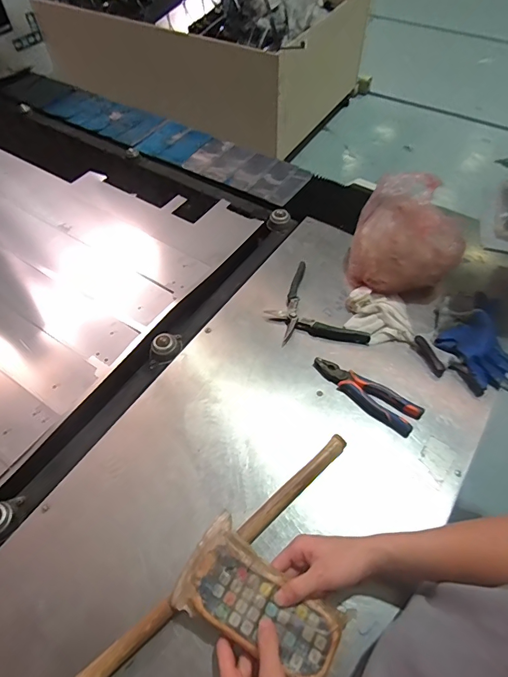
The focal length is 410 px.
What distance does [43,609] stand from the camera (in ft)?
1.80

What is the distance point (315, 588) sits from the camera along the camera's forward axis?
19.33 inches

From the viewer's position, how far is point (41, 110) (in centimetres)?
121.7

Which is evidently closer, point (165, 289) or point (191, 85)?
point (165, 289)

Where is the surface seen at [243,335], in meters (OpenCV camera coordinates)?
(-0.020, -0.005, 0.788)

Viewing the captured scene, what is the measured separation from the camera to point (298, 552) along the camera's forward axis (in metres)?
0.54

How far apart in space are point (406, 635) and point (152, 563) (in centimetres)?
34.2

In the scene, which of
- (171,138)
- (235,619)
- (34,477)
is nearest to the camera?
(235,619)

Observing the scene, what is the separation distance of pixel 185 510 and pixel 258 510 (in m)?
0.11

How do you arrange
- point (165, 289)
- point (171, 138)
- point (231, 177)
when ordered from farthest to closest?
1. point (171, 138)
2. point (231, 177)
3. point (165, 289)

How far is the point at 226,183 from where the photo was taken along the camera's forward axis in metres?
1.03

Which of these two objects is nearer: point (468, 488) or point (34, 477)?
point (34, 477)

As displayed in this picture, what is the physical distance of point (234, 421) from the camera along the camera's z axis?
70.3 cm

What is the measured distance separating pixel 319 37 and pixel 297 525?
2016mm

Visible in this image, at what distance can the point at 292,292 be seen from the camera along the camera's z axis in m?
0.83

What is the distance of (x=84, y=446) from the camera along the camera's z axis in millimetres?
685

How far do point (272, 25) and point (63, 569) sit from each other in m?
2.16

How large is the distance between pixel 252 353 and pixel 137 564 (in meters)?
0.38

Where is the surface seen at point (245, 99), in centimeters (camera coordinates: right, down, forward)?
(-3.9, -115.7, 200.9)

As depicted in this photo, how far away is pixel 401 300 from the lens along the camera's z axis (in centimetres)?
80.1

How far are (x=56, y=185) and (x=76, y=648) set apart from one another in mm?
971

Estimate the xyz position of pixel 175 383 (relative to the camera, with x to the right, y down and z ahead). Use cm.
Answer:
(-13.8, 8.0, 72.9)

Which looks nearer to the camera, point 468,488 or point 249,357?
point 249,357
